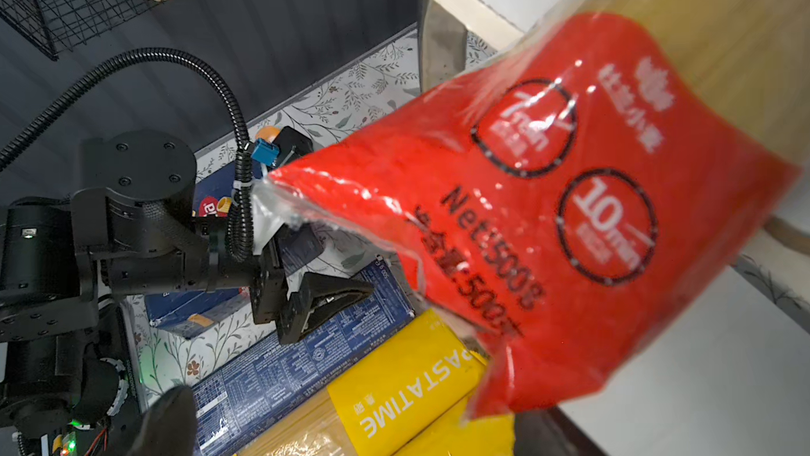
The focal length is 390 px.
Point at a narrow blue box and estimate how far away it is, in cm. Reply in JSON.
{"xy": [255, 389], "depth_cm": 40.4}
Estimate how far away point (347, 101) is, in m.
0.62
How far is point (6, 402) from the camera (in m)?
0.33
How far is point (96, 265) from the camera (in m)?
0.26
